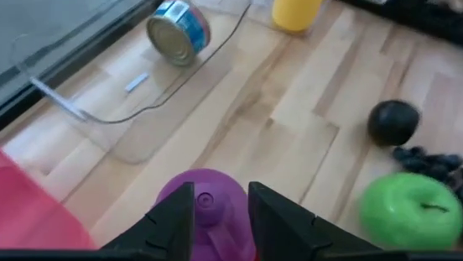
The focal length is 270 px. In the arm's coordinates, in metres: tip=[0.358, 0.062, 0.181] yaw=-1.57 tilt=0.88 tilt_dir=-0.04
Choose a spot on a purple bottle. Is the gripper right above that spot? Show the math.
Purple bottle: pixel (223, 254)
Spot straight below the gripper: (222, 196)
Offset right in the picture ≈ 0.001 m
Offset up in the picture ≈ -0.022 m
Picture right, in the arm's axes = (cos(yaw), sin(yaw)) = (cos(-1.57), sin(-1.57)) = (0.001, -1.000)
Picture up, in the arm's axes = (-sin(yaw), cos(yaw)) = (1.000, 0.001)
Move = offset right × picture right + offset up × picture up = 0.001 × (0.001, -1.000) + (-0.022) × (1.000, 0.001) = (-0.022, -0.001) m
Goal = tip + move = (0.358, 0.062) + (-0.022, -0.001) = (0.336, 0.061) m
Length of the move = √((-0.022)² + (-0.001)²) = 0.022 m
Lined up (within 0.02 m)? 0.022 ≥ 0.02, so no
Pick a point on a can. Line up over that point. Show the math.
Can: pixel (176, 25)
Spot straight below the gripper: (222, 196)
Offset right in the picture ≈ -0.032 m
Offset up in the picture ≈ 0.262 m
Picture right, in the arm's axes = (cos(yaw), sin(yaw)) = (cos(-1.57), sin(-1.57)) = (0.001, -1.000)
Picture up, in the arm's axes = (-sin(yaw), cos(yaw)) = (1.000, 0.001)
Move = offset right × picture right + offset up × picture up = -0.032 × (0.001, -1.000) + 0.262 × (1.000, 0.001) = (0.262, 0.032) m
Goal = tip + move = (0.358, 0.062) + (0.262, 0.032) = (0.620, 0.094) m
Length of the move = √(0.262² + 0.032²) = 0.264 m
Lined up to begin with (within 0.02 m)? 0.264 ≥ 0.02, so no
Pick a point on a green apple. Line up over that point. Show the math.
Green apple: pixel (411, 210)
Spot straight below the gripper: (222, 196)
Offset right in the picture ≈ 0.190 m
Offset up in the picture ≈ 0.032 m (as if seen from straight overhead; perspective puts the point's pixel below the landing spot)
Picture right, in the arm's axes = (cos(yaw), sin(yaw)) = (cos(-1.57), sin(-1.57)) = (0.001, -1.000)
Picture up, in the arm's axes = (-sin(yaw), cos(yaw)) = (1.000, 0.001)
Move = offset right × picture right + offset up × picture up = 0.190 × (0.001, -1.000) + 0.032 × (1.000, 0.001) = (0.032, -0.190) m
Goal = tip + move = (0.358, 0.062) + (0.032, -0.190) = (0.390, -0.128) m
Length of the move = √(0.032² + (-0.190)²) = 0.193 m
Lined up to begin with (within 0.02 m)? 0.193 ≥ 0.02, so no
